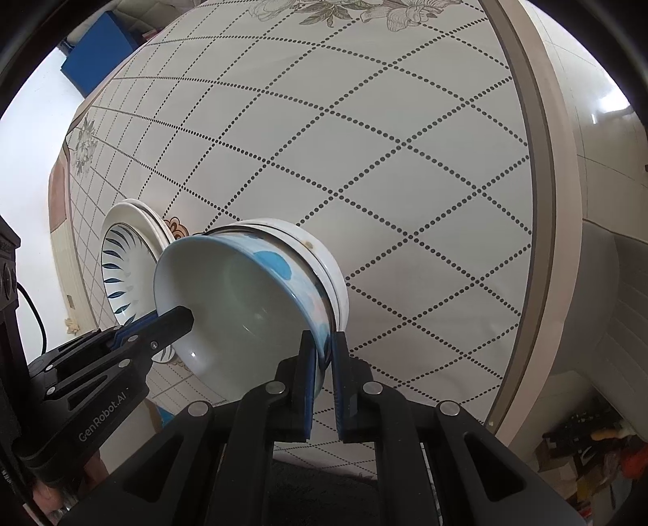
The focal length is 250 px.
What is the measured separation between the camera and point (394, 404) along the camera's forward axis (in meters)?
0.06

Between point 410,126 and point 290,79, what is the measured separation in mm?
102

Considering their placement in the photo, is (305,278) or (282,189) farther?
(282,189)

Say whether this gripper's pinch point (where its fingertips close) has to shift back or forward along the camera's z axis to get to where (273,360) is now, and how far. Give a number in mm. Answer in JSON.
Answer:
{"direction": "forward", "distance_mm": 30}

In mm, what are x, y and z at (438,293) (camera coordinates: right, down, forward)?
(88, 13, 173)

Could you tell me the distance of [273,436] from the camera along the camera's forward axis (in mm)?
61

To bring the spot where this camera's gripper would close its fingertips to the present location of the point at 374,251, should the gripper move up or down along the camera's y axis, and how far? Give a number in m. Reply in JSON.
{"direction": "up", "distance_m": 0.054}

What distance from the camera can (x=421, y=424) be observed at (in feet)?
0.20

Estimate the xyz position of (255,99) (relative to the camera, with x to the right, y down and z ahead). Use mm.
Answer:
(-55, -148, 167)

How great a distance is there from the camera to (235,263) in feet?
0.50

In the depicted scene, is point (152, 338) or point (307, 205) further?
point (307, 205)

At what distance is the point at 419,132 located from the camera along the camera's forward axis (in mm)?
142

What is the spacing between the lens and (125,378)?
0.08 metres

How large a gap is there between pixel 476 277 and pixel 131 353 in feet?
0.74

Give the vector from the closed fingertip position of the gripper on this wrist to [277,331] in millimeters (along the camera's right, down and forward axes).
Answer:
(-30, 1, 31)

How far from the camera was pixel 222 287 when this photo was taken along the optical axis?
0.16 meters

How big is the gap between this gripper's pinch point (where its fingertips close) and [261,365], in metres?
0.06

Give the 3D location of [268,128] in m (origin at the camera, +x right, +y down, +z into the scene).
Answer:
(-0.043, -0.118, 0.173)

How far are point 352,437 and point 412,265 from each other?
136 millimetres

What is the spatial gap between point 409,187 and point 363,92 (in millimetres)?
79

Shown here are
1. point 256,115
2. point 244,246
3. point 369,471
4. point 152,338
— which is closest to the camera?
point 244,246

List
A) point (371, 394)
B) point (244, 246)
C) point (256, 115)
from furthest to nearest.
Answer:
point (256, 115) → point (244, 246) → point (371, 394)

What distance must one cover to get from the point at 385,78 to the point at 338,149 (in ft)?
0.22

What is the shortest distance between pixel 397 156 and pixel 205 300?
0.532ft

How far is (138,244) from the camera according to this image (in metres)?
0.23

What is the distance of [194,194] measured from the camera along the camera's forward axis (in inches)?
8.41

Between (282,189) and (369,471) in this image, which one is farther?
(369,471)
